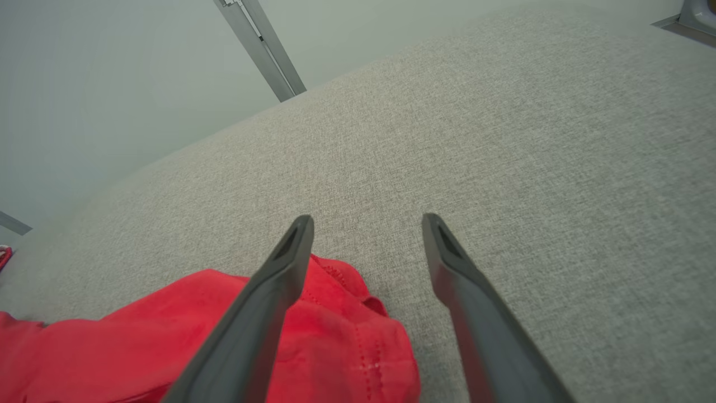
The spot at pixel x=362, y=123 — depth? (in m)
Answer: Approx. 0.244 meters
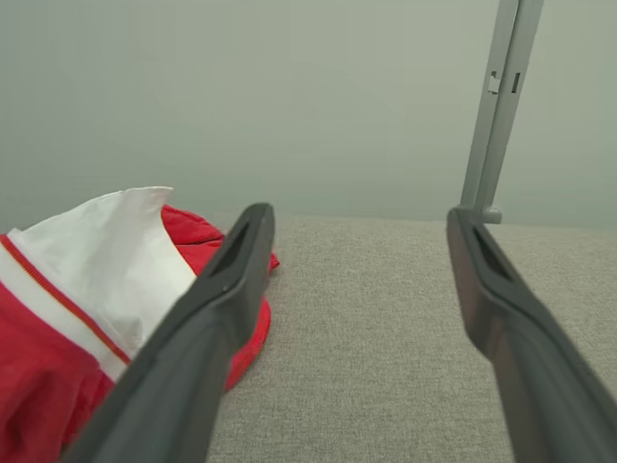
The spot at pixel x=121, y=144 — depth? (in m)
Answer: Approx. 0.677 meters
